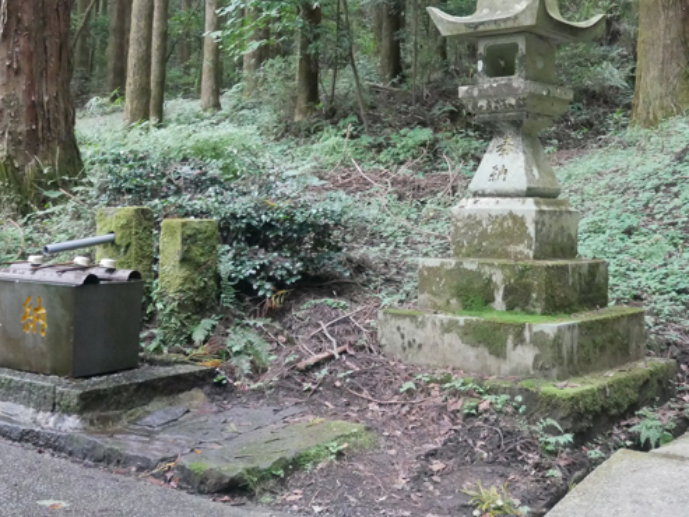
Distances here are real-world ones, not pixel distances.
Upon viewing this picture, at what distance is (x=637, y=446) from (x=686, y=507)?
2.76ft

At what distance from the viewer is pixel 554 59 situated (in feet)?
15.6

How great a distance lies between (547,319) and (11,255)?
3.63m

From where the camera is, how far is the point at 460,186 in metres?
9.66

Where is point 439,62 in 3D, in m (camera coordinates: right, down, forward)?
(1.55, -3.21, 13.90)

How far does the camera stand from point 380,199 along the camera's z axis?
8.59 meters

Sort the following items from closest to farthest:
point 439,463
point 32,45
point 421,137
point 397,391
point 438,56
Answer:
point 439,463, point 397,391, point 32,45, point 421,137, point 438,56

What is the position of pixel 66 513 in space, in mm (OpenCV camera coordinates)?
(-941, 858, 3089)

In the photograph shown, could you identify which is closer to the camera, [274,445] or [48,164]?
[274,445]

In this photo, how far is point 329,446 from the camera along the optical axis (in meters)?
3.71

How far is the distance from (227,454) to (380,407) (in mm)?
933

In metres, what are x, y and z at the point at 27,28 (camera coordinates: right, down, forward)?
(-2.53, -1.84, 6.91)

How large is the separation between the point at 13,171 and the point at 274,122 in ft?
22.6

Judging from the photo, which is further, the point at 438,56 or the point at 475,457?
the point at 438,56

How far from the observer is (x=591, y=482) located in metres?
3.54

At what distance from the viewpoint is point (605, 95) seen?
13.4m

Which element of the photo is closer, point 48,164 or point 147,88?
point 48,164

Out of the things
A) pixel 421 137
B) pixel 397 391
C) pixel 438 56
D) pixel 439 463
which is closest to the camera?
pixel 439 463

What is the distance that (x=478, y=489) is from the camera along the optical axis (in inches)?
133

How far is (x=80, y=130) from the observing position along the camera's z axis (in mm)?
14891

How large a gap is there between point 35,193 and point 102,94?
57.8 ft

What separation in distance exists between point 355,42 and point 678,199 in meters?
7.66

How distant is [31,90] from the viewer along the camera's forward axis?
696 cm
